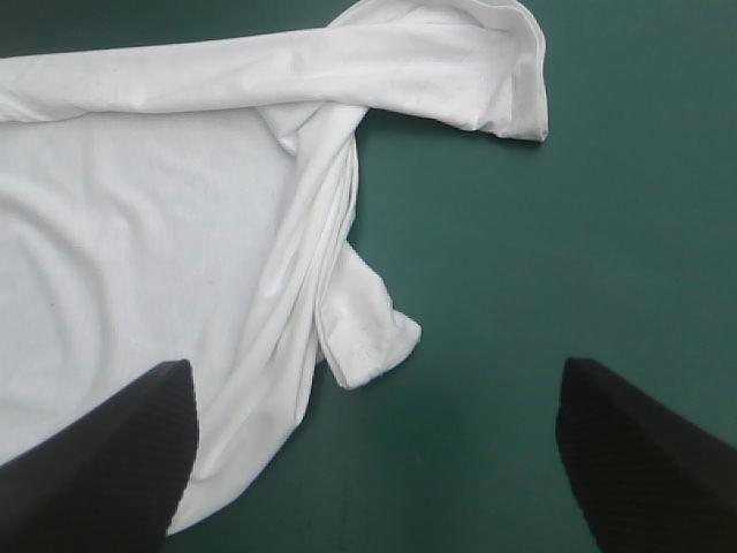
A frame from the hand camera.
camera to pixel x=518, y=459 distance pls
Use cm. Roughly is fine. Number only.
36
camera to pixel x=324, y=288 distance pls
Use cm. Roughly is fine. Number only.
38
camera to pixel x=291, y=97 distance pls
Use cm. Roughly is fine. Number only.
40
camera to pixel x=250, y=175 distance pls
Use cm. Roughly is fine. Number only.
41
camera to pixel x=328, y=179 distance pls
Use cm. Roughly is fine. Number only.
39
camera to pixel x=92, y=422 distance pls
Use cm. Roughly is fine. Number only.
9
